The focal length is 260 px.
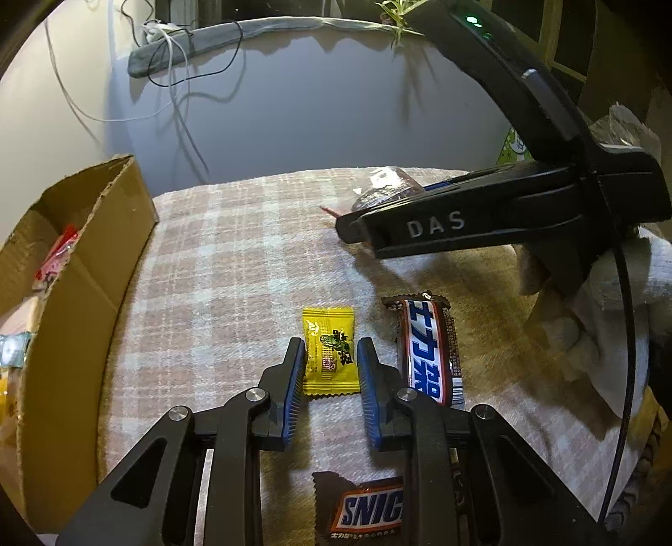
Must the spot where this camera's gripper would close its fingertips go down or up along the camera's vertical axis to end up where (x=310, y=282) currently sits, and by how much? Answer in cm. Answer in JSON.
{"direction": "up", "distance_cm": 3.2}

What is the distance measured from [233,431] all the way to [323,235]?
0.143m

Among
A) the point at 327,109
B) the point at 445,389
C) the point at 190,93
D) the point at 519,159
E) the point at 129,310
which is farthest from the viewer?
the point at 519,159

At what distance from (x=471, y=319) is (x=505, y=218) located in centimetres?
10.0

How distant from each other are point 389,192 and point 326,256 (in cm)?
6.0

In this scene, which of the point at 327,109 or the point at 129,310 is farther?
the point at 327,109

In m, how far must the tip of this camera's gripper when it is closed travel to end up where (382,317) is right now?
0.035

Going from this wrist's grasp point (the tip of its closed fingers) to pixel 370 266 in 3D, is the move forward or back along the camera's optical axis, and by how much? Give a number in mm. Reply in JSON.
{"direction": "forward", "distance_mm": 36}

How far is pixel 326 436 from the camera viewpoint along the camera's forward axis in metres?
0.102

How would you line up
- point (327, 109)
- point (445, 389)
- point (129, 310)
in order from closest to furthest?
point (445, 389)
point (129, 310)
point (327, 109)

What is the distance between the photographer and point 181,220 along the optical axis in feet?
0.601

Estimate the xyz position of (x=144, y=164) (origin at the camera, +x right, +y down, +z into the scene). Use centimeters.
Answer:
(-47.6, -29.0, 48.4)

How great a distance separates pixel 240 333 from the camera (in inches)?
5.17

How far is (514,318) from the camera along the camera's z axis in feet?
0.481

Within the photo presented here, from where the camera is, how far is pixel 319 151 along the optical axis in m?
0.606

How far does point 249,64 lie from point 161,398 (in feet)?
1.974

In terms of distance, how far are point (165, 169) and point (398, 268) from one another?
25.42 inches

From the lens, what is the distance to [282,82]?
44.6 cm

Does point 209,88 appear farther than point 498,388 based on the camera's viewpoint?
Yes

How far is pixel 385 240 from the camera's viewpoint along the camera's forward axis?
0.097 m

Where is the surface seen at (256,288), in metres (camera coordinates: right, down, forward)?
(-0.045, 0.006, 0.150)

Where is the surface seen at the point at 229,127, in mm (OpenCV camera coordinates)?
(-237, -354, 495)

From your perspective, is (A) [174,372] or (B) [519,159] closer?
(A) [174,372]

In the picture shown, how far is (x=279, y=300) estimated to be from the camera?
146 mm

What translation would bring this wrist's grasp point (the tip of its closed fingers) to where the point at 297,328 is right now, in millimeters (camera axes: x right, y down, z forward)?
(-18, -8, 6)

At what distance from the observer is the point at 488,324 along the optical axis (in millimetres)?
143

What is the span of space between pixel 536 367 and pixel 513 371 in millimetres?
23
